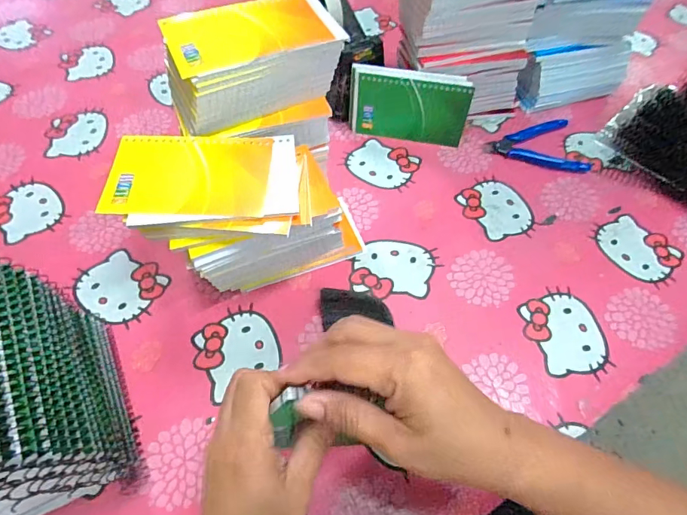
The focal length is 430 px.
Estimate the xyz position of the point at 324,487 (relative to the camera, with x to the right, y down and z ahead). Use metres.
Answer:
(-0.015, 0.179, 0.331)

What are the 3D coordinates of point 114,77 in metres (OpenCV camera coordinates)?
(-0.324, -0.254, 0.600)

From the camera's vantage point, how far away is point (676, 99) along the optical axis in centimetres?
50.7

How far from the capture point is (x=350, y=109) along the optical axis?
52.6cm

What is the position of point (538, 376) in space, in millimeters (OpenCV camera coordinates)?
(176, 107, 383)

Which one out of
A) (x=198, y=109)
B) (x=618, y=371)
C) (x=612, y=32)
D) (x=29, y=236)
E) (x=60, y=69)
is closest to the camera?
(x=198, y=109)

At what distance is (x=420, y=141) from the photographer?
537 mm

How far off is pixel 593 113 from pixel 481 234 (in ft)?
0.91

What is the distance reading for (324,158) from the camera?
446 mm

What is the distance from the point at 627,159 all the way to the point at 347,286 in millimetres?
382

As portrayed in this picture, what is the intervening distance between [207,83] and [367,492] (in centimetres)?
34.4

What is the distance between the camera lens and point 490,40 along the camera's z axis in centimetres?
48.7

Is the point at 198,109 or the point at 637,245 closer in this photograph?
the point at 198,109

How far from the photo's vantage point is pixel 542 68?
1.725 ft

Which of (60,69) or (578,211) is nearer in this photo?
(578,211)

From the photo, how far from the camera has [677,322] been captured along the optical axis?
410mm

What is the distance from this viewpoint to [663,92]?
1.650 ft

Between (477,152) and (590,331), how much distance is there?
0.807 ft

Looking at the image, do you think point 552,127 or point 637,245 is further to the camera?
point 552,127

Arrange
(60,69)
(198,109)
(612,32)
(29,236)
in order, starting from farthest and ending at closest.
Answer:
(60,69)
(612,32)
(29,236)
(198,109)

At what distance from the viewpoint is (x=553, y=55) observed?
1.693ft

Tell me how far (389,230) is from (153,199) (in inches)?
9.43

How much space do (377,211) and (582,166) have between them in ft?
0.86
